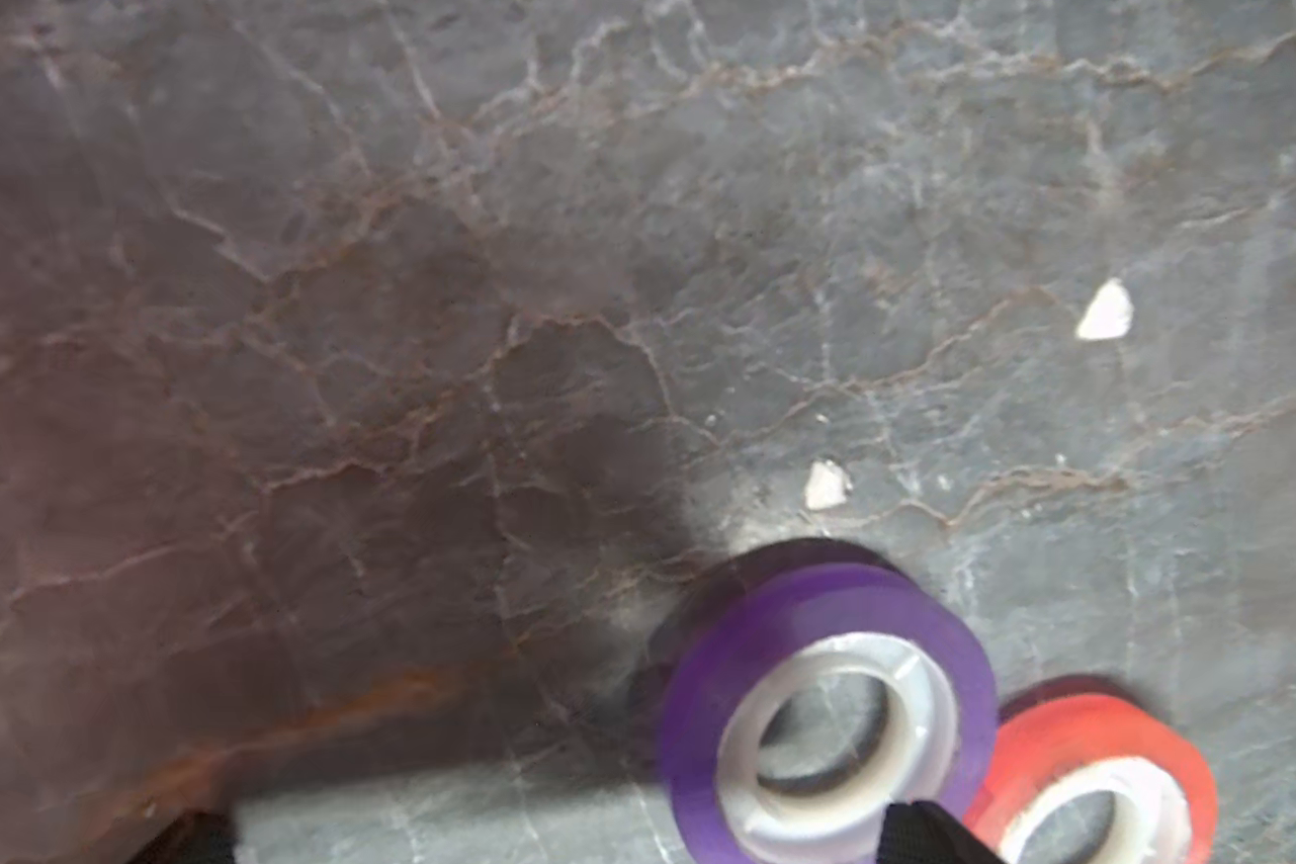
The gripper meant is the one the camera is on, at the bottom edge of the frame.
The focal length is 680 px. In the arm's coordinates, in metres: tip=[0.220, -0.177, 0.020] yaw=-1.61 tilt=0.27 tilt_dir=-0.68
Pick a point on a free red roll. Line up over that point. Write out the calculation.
Free red roll: pixel (1082, 743)
Going straight down, the gripper lands at: (546, 781)
Error right in the picture ≈ 0.090 m
Error up in the picture ≈ 0.001 m
Picture right, in the arm's axes = (cos(yaw), sin(yaw)) = (cos(-1.61), sin(-1.61)) = (-0.039, -0.999)
Picture up, in the arm's axes = (-sin(yaw), cos(yaw)) = (0.999, -0.039)
Move = error right × picture right + error up × picture up = 0.090 × (-0.039, -0.999) + 0.001 × (0.999, -0.039) = (-0.003, -0.090) m
Goal = tip + move = (0.220, -0.177) + (-0.003, -0.090) = (0.217, -0.267) m
Length of the move = √((-0.003)² + (-0.090)²) = 0.090 m
Lined up already (within 0.02 m)? 0.090 ≥ 0.02, so no
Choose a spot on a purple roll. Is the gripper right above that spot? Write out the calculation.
Purple roll: pixel (832, 607)
Going straight down, the gripper lands at: (546, 781)
Error right in the picture ≈ 0.041 m
Error up in the picture ≈ 0.028 m
Picture right, in the arm's axes = (cos(yaw), sin(yaw)) = (cos(-1.61), sin(-1.61)) = (-0.039, -0.999)
Picture up, in the arm's axes = (-sin(yaw), cos(yaw)) = (0.999, -0.039)
Move = error right × picture right + error up × picture up = 0.041 × (-0.039, -0.999) + 0.028 × (0.999, -0.039) = (0.026, -0.042) m
Goal = tip + move = (0.220, -0.177) + (0.026, -0.042) = (0.246, -0.219) m
Length of the move = √(0.026² + (-0.042)²) = 0.049 m
Lined up (within 0.02 m)? 0.049 ≥ 0.02, so no
